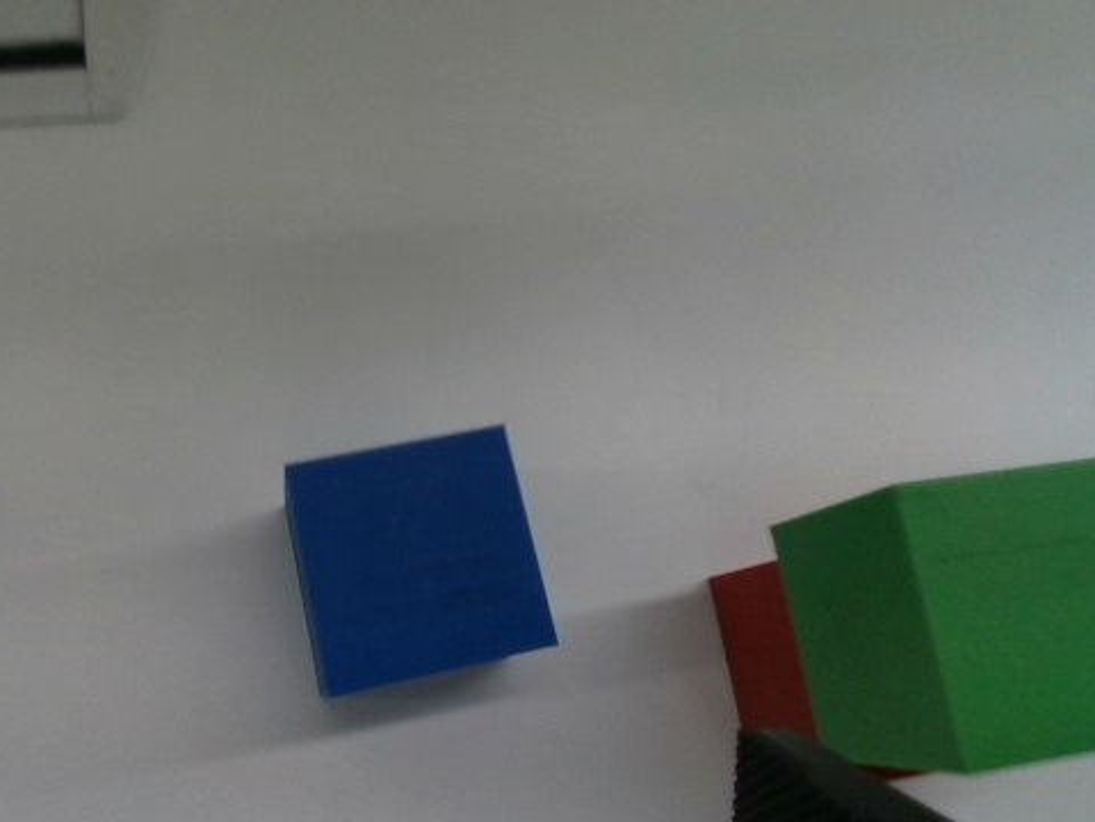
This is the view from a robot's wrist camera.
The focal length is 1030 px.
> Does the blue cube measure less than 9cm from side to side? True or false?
True.
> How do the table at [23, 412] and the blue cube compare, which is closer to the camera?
blue cube
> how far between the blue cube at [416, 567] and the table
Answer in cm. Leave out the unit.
12.2
